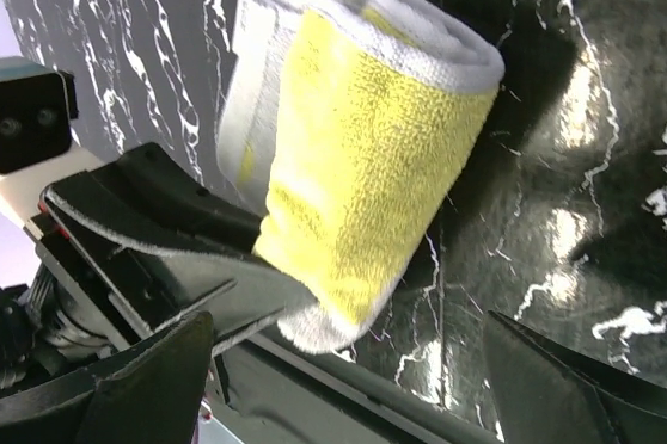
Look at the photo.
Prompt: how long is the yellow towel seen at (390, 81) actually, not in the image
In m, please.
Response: 0.11 m.

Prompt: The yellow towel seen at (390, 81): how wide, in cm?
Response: 6 cm.

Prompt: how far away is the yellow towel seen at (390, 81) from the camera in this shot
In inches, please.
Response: 5 in.

